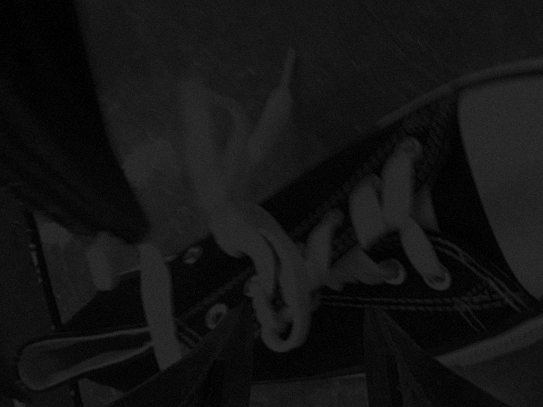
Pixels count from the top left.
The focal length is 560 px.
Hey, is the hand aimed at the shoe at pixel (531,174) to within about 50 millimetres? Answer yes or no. No.
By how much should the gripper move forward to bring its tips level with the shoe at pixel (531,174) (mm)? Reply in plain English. Something like 37 millimetres.
